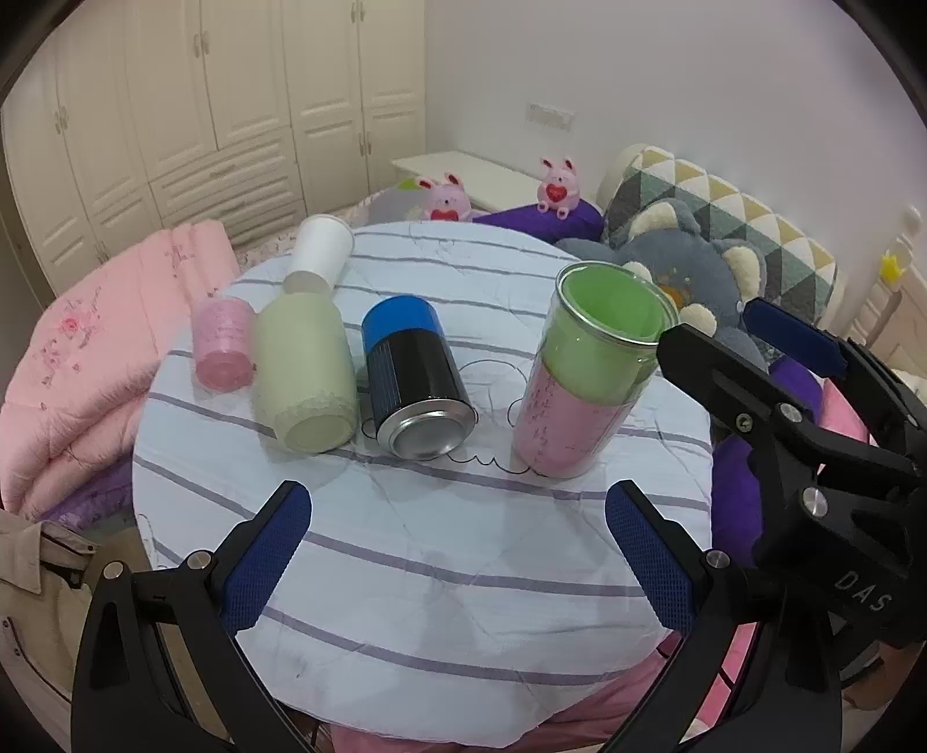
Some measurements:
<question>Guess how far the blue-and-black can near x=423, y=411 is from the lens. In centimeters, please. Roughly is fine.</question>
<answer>21 centimeters.</answer>
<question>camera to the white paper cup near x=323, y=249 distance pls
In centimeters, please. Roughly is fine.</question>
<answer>34 centimeters.</answer>
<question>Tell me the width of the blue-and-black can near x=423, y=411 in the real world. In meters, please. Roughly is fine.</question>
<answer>0.06 meters.</answer>
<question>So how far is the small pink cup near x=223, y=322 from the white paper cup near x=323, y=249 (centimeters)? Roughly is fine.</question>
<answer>13 centimeters.</answer>
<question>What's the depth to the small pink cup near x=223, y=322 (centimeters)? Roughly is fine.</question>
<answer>26 centimeters.</answer>
